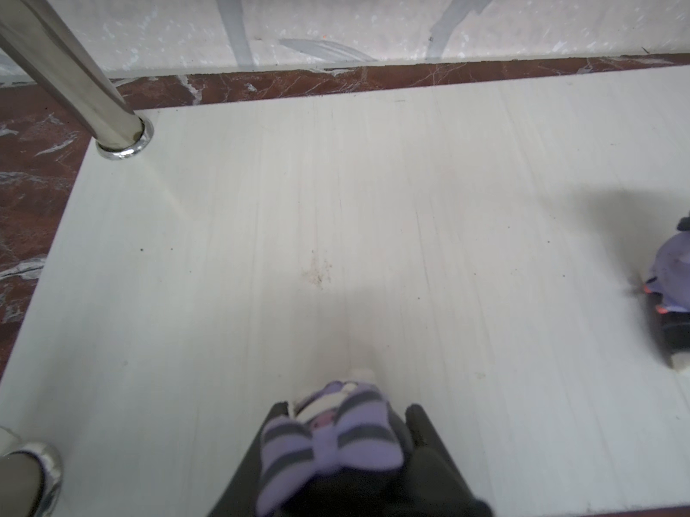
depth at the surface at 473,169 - 150 millimeters
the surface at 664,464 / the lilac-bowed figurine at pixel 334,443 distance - 125 millimeters
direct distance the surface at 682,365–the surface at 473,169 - 110 millimeters
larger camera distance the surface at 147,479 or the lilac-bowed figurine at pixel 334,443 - the surface at 147,479
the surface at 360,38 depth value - 296 millimeters
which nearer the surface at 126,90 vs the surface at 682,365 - the surface at 682,365
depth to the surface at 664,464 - 98 millimeters
